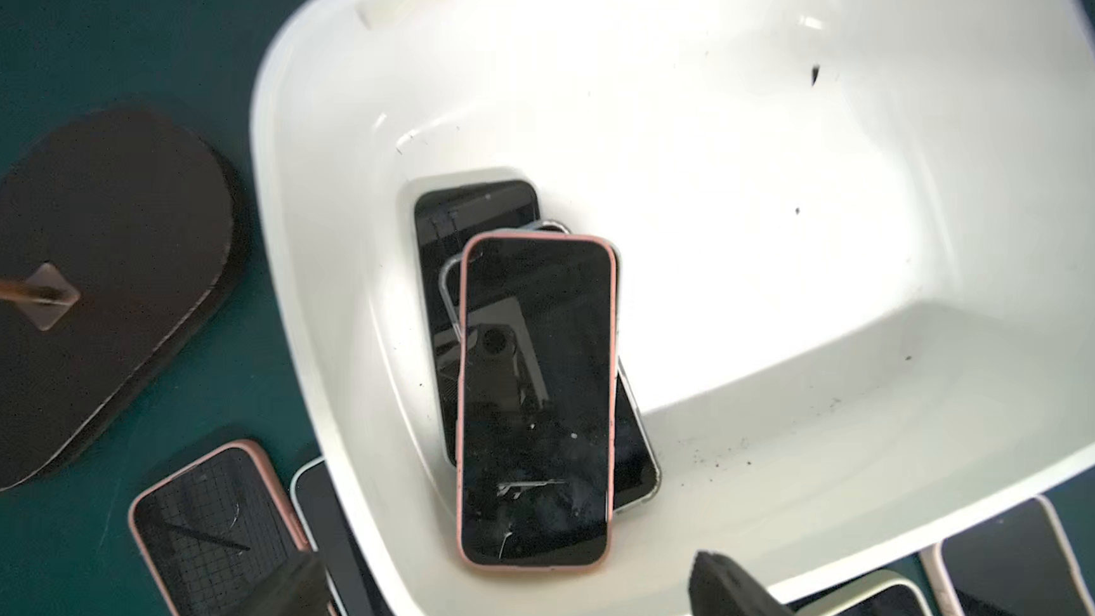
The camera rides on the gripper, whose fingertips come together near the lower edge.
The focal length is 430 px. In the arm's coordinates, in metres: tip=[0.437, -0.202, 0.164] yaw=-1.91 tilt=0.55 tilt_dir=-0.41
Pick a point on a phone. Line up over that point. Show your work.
Phone: at (535, 449)
Going straight down, the gripper lands at: (500, 472)
Offset right in the picture ≈ 0.017 m
Offset up in the picture ≈ 0.010 m
Picture right, in the arm's axes = (cos(yaw), sin(yaw)) = (cos(-1.91), sin(-1.91)) = (-0.333, -0.943)
Picture up, in the arm's axes = (-sin(yaw), cos(yaw)) = (0.943, -0.333)
Move = offset right × picture right + offset up × picture up = 0.017 × (-0.333, -0.943) + 0.010 × (0.943, -0.333) = (0.004, -0.019) m
New position = tip + move = (0.437, -0.202) + (0.004, -0.019) = (0.441, -0.221) m
Distance to move = √(0.004² + (-0.019)²) = 0.019 m
Lined up already (within 0.02 m)? 0.019 < 0.02, so yes
